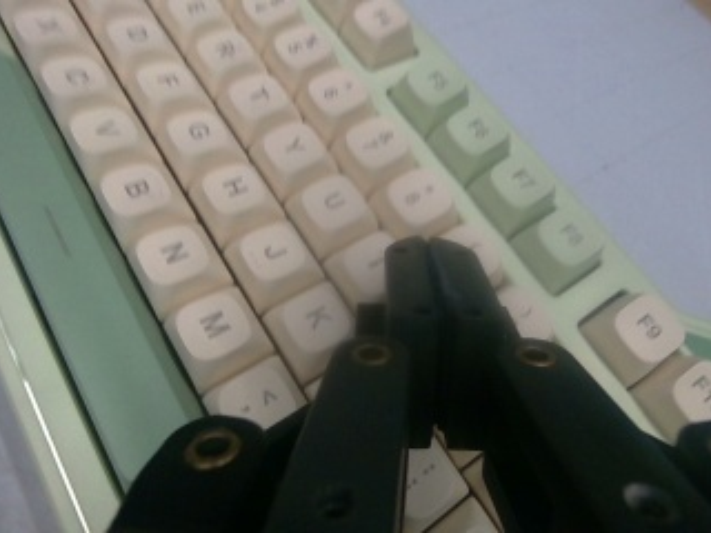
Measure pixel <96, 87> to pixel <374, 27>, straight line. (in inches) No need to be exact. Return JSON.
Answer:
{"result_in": 3}
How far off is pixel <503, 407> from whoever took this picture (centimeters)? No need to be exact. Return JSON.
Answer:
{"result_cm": 7}
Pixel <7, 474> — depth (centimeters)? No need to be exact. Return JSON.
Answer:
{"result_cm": 11}
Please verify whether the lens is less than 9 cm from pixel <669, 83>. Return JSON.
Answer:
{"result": false}
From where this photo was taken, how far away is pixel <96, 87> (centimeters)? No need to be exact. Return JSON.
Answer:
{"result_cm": 12}
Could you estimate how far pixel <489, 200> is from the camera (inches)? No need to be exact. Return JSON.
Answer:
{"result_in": 5}
